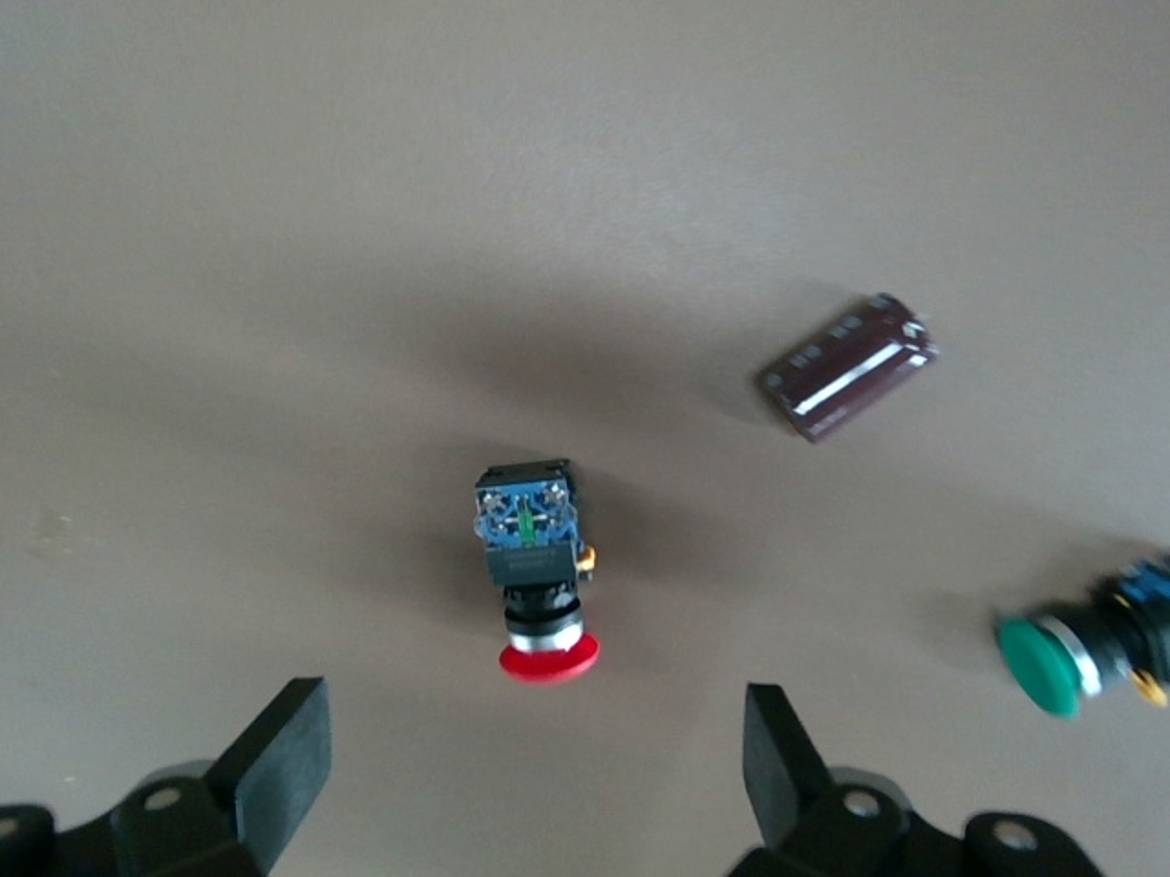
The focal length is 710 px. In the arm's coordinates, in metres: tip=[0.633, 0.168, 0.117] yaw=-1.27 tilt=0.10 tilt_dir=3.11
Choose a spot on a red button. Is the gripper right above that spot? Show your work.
Red button: pixel (536, 567)
Spot straight below the gripper: (565, 554)
Gap right in the image ~ -0.011 m
Gap up in the image ~ -0.005 m
Image right, in the arm's axes = (cos(yaw), sin(yaw)) = (cos(-1.27), sin(-1.27)) = (0.296, -0.955)
Image up, in the arm's axes = (-sin(yaw), cos(yaw)) = (0.955, 0.296)
Move = gap right * image right + gap up * image up = -0.011 * (0.296, -0.955) + (-0.005) * (0.955, 0.296) = (-0.008, 0.009) m
Goal = tip + move = (0.633, 0.168) + (-0.008, 0.009) = (0.625, 0.177) m
Length of the move = sqrt((-0.008)**2 + 0.009**2) = 0.012 m
Lined up (within 0.02 m)? 0.012 < 0.02, so yes
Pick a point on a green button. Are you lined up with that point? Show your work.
Green button: pixel (1077, 649)
Spot straight below the gripper: (565, 554)
Gap right in the image ~ 0.189 m
Gap up in the image ~ -0.039 m
Image right, in the arm's axes = (cos(yaw), sin(yaw)) = (cos(-1.27), sin(-1.27)) = (0.296, -0.955)
Image up, in the arm's axes = (-sin(yaw), cos(yaw)) = (0.955, 0.296)
Move = gap right * image right + gap up * image up = 0.189 * (0.296, -0.955) + (-0.039) * (0.955, 0.296) = (0.019, -0.192) m
Goal = tip + move = (0.633, 0.168) + (0.019, -0.192) = (0.652, -0.024) m
Length of the move = sqrt(0.019**2 + (-0.192)**2) = 0.193 m
Lined up (within 0.02 m)? 0.193 >= 0.02, so no
